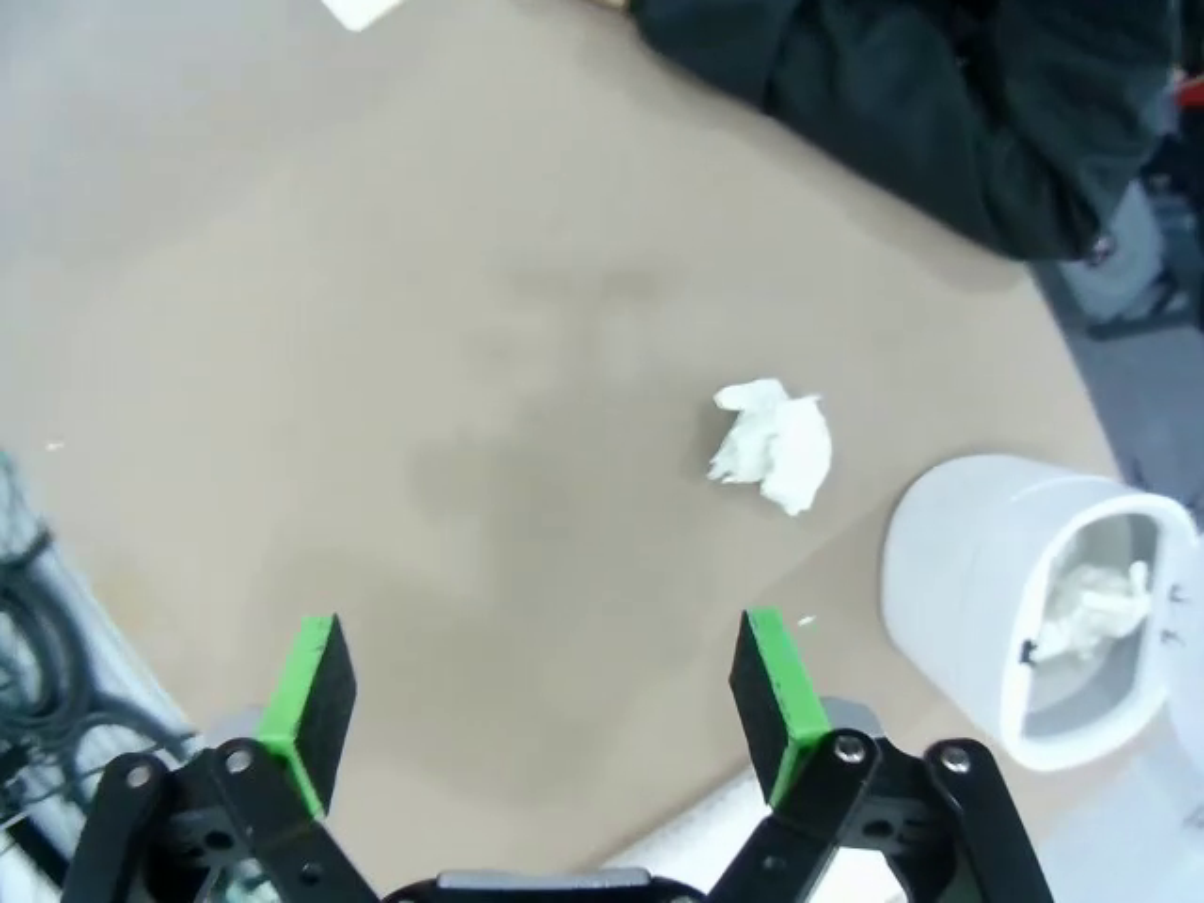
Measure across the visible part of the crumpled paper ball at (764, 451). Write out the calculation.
True span ≈ 5.3 cm
Endpoints: (751, 484), (788, 392)
Span in the image = sqrt((788 - 751)^2 + (484 - 392)^2) = 99 px
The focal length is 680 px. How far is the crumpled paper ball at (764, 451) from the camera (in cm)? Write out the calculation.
Distance = focal length * true span / span in the image = 680 * 5.3 / 99 = 36.4 cm
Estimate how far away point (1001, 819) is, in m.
0.074
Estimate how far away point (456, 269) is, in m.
0.337
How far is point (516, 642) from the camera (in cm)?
36.8
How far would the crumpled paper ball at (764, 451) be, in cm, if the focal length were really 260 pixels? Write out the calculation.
Distance = focal length * true span / span in the image = 260 * 5.3 / 99 = 13.9 cm
